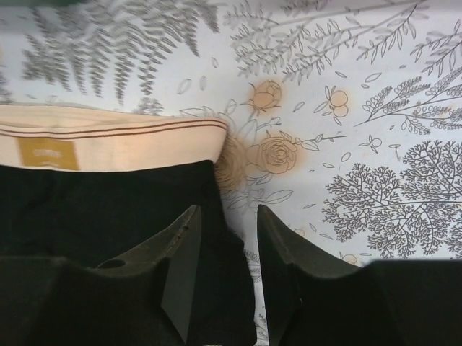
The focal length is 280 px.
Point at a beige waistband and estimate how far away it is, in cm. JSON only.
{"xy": [42, 137], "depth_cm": 21.9}
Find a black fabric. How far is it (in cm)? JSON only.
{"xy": [85, 218], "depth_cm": 23.1}
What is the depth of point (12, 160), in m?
0.234
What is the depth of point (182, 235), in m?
0.101
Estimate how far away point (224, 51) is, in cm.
17.9
